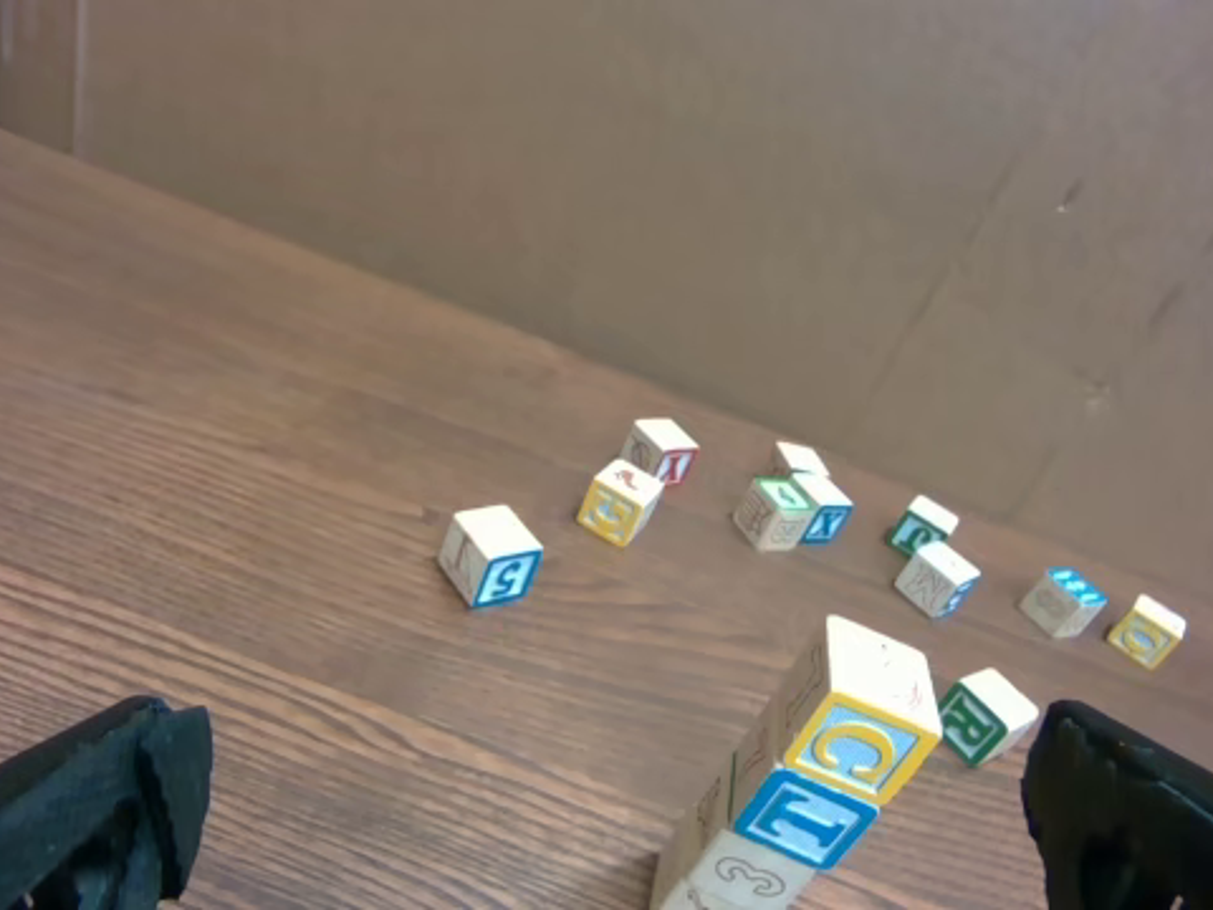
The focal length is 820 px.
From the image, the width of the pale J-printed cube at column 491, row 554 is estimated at 3.8 centimetres.
